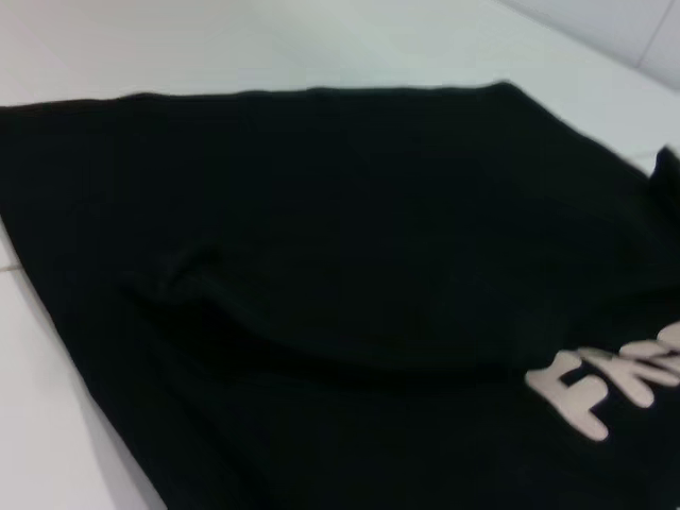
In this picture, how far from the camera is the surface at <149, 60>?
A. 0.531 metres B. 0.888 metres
A.
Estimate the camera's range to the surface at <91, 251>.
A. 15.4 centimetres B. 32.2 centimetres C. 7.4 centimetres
B.
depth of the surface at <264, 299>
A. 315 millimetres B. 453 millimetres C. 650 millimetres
A.
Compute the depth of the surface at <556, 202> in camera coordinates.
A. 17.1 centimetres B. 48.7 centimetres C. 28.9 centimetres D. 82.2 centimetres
B.
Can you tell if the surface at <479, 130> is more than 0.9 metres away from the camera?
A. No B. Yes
A.
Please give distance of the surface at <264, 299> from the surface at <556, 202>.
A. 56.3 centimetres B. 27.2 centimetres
B.
